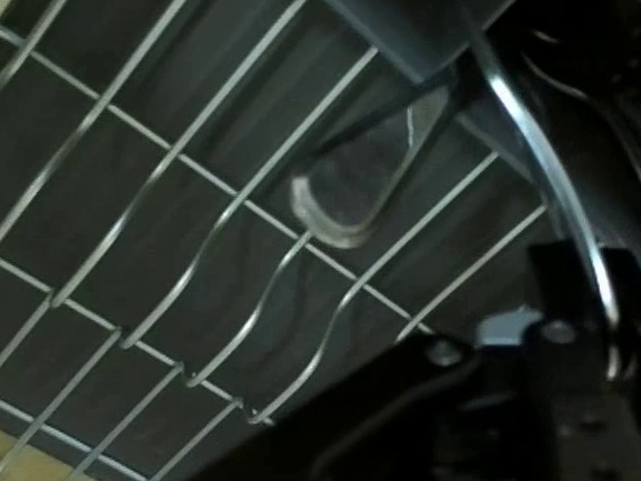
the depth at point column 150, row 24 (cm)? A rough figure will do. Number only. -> 30
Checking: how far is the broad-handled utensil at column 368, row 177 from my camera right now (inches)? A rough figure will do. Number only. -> 13
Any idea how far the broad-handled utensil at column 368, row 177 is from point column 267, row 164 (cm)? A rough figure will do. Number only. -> 4
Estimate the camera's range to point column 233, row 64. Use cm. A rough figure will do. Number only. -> 31
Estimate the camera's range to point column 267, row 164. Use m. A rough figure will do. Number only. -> 0.32
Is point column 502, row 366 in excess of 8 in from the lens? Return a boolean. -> false
